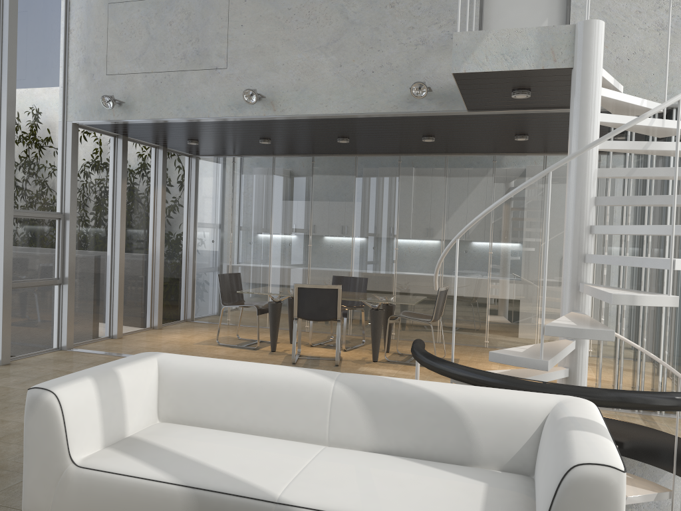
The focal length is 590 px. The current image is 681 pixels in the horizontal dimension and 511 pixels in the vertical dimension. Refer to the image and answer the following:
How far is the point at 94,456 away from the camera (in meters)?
2.76

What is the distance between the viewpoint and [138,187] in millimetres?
8332

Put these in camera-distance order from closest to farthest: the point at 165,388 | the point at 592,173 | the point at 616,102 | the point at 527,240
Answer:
the point at 165,388
the point at 592,173
the point at 616,102
the point at 527,240

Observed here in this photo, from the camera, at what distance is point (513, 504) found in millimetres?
2411

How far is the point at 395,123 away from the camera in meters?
6.30

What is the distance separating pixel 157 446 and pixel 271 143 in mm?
5628

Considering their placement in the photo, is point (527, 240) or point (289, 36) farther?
point (527, 240)

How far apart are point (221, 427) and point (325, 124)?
13.3 ft

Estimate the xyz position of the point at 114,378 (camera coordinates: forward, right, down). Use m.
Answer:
(3.08, -1.18, 0.64)

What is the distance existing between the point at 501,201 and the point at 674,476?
2.76m

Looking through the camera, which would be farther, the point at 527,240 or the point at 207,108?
the point at 527,240

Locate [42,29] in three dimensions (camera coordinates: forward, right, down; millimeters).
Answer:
(6577, -3319, -2518)

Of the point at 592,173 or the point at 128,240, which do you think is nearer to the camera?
the point at 592,173

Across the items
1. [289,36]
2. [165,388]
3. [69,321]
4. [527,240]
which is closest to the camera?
[165,388]

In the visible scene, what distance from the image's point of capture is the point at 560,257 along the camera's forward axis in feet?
26.1

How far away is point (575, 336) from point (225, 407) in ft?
6.44

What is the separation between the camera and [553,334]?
331cm

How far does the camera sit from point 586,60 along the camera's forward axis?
405 cm

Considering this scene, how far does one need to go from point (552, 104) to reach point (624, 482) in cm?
392

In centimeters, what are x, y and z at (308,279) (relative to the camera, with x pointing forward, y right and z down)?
(898, -48, 37)

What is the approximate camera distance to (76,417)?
2.77m

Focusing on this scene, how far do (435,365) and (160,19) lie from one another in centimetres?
504

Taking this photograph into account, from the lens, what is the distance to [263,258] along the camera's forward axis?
9240 mm
